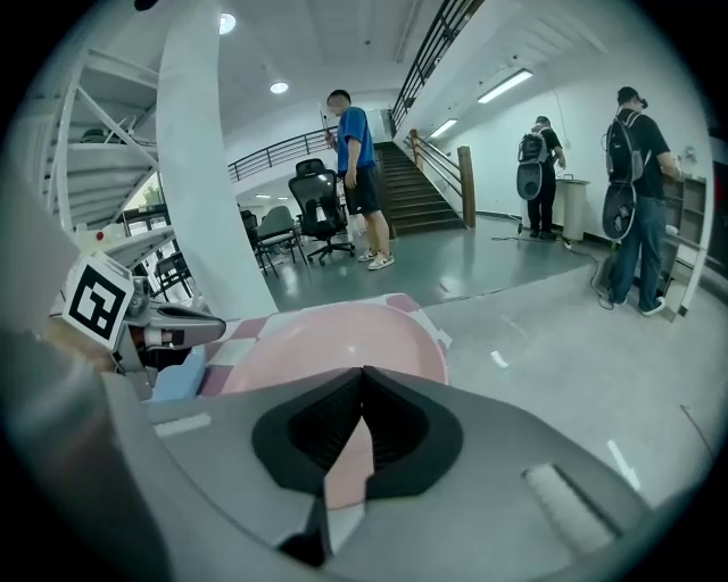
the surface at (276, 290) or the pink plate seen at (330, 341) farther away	The surface at (276, 290)
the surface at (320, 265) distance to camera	1.98 metres
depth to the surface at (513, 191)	2.35 metres
